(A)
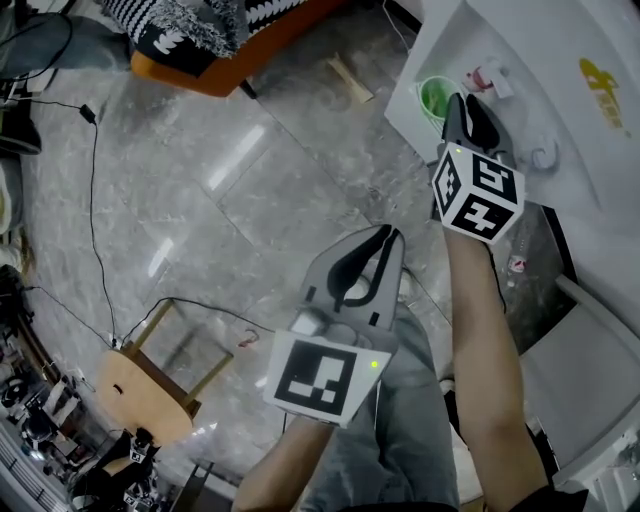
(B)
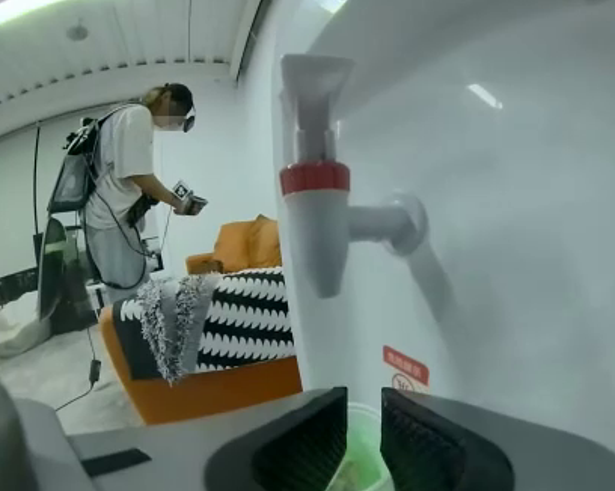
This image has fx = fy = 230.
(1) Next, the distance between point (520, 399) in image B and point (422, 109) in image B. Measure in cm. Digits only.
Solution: 12.9
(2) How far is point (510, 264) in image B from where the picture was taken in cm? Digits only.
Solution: 5.2
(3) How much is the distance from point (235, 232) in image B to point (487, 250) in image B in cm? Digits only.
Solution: 203.0
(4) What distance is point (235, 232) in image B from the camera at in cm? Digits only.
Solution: 198.1
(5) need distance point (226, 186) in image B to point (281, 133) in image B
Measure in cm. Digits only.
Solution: 270.3
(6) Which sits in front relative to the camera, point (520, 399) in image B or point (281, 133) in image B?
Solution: point (520, 399) in image B
